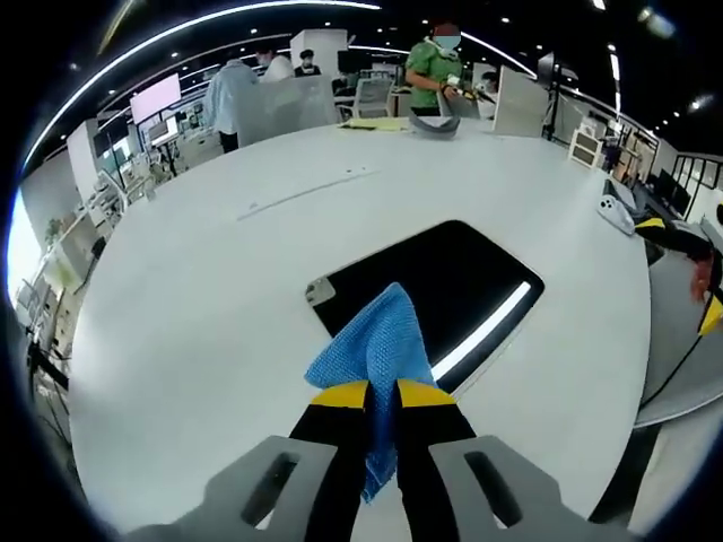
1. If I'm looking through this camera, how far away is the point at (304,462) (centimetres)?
4.9 cm
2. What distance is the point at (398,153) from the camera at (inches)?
21.3 in
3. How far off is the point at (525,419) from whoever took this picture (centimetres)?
13.8 cm
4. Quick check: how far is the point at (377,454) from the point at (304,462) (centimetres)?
6.0 cm
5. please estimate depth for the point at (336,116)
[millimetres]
919 mm
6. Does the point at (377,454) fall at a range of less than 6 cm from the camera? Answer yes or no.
No
